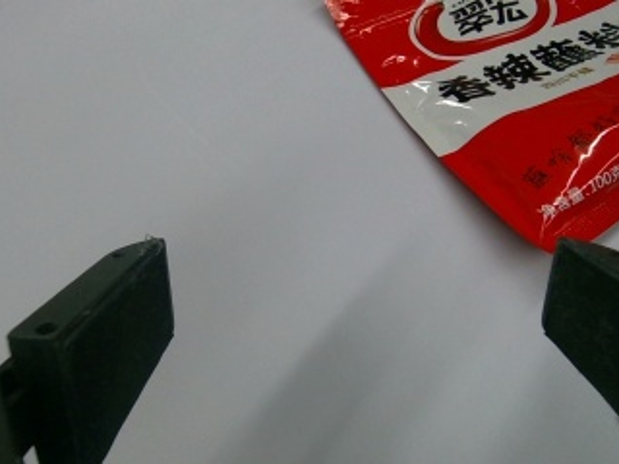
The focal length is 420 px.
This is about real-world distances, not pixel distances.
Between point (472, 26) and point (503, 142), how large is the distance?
0.098 metres

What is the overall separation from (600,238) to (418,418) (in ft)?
0.341

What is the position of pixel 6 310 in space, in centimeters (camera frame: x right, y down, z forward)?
(-13.4, 3.5, 18.5)

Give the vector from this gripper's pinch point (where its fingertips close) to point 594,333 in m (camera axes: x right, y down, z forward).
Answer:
(0.045, 0.012, -0.033)

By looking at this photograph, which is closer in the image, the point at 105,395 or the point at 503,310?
the point at 105,395

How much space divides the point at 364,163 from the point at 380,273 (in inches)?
2.32

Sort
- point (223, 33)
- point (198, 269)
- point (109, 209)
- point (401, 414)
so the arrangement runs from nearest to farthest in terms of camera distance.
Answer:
point (401, 414), point (198, 269), point (109, 209), point (223, 33)

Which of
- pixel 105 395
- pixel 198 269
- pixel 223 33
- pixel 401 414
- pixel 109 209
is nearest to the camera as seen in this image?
pixel 105 395

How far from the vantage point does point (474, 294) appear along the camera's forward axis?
0.534 ft

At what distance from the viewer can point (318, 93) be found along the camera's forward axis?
0.232 meters

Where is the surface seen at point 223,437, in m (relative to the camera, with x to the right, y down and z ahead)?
(-0.030, 0.072, 0.147)

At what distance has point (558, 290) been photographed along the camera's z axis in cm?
9.0

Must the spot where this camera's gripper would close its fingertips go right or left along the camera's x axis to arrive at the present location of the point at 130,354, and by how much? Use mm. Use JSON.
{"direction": "left", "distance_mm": 42}

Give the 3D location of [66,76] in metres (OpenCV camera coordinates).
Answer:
(-0.156, -0.100, 0.270)

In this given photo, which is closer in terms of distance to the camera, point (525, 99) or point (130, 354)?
point (130, 354)

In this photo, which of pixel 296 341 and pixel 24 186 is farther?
pixel 24 186

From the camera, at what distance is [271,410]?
15.0cm

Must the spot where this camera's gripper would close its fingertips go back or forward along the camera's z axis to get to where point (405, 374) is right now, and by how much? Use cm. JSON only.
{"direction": "forward", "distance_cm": 3.7}

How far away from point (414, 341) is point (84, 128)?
0.702ft

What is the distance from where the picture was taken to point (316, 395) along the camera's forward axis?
15.1 cm

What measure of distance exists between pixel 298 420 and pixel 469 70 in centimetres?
19.2

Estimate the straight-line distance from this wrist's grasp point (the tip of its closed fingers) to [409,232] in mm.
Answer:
75

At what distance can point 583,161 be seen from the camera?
162mm

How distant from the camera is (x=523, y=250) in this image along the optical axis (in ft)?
0.556

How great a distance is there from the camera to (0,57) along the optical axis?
291 millimetres

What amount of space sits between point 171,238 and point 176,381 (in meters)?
0.066

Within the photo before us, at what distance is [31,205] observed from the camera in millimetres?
215
